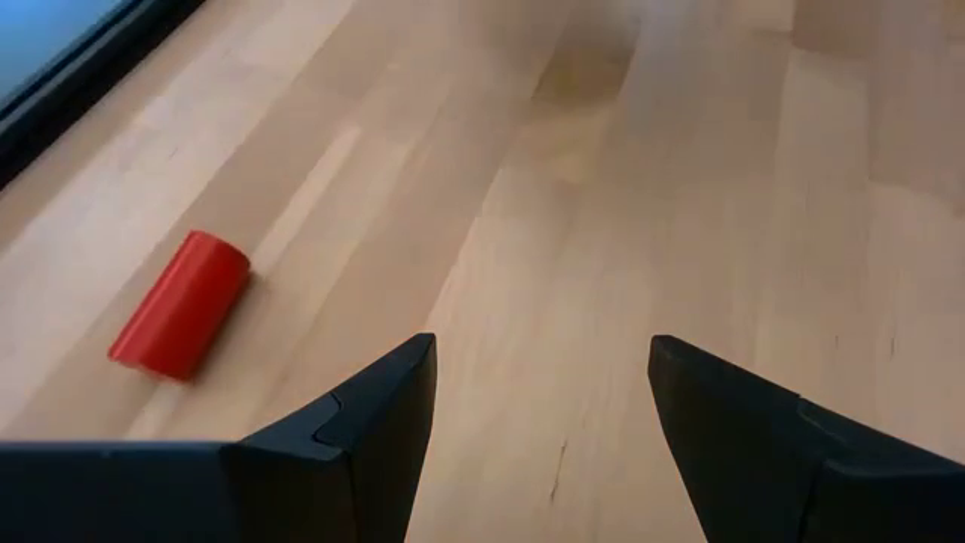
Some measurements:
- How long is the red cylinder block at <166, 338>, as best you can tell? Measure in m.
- 0.058 m
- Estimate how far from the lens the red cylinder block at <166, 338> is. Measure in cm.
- 18.9 cm
